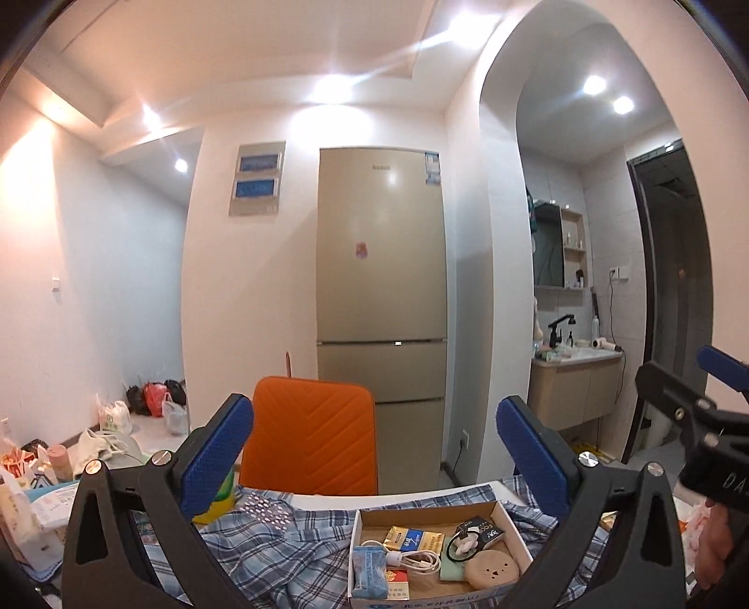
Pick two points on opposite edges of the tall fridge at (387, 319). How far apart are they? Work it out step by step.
Physical span ≈ 50.1 cm
Endpoints: (317, 321), (446, 319)
Span in pixels = √((446 - 317)² + (321 - 319)²) = 129 px
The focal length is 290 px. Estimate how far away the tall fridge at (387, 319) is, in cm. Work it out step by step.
Distance from the camera = focal length × physical span / span in pixels = 290 × 50.1 / 129 = 112.6 cm
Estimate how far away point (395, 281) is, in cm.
108.9
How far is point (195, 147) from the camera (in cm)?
173.6
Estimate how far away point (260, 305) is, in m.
1.528
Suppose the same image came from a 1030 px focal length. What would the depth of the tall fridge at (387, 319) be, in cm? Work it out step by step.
Distance from the camera = focal length × physical span / span in pixels = 1030 × 50.1 / 129 = 400.0 cm
